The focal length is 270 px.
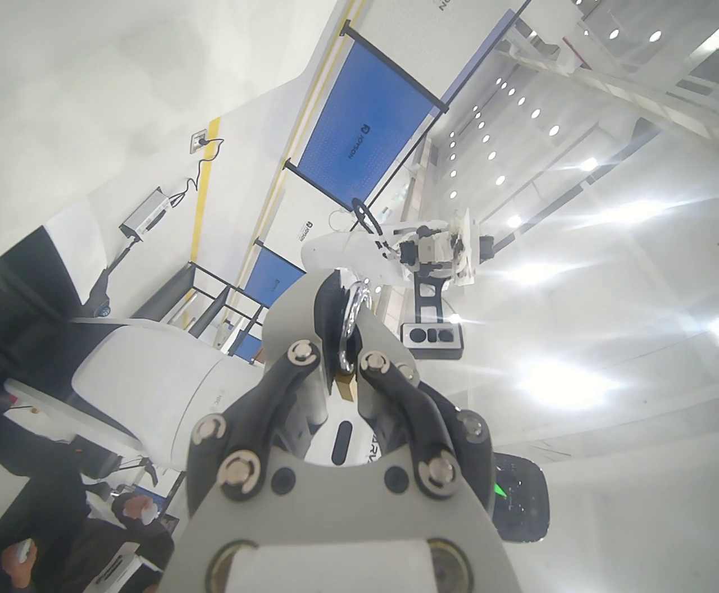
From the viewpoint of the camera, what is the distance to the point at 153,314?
2.12m

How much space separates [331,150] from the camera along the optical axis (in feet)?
10.14

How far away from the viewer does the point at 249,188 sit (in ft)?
8.83

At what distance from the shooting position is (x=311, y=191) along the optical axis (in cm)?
353.0

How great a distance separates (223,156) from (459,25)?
7.203 feet

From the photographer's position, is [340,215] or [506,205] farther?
[506,205]

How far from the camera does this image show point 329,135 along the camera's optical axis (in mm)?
2983

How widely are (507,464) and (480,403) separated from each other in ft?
13.87

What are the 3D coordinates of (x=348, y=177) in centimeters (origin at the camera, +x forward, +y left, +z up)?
(326.0, 1.0, 144.7)

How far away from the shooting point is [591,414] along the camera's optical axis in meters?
3.03

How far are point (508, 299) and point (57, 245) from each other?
5.51 metres

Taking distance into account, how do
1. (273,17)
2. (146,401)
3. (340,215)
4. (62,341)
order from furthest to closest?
1. (340,215)
2. (62,341)
3. (146,401)
4. (273,17)

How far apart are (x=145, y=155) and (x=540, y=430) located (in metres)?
4.50

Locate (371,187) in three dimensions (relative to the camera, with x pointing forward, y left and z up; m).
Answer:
(3.281, -0.265, 1.330)

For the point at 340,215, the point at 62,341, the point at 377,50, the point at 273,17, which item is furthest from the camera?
the point at 340,215

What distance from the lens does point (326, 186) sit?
3.43 meters

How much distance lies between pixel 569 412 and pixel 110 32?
4.52 metres

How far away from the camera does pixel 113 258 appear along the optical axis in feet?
4.42

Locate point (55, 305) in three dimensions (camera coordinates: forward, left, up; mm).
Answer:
(653, 771, -26)

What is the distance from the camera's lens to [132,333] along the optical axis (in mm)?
480

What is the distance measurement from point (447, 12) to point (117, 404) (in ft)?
10.42

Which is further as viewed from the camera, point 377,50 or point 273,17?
point 377,50

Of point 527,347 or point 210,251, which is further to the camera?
point 527,347
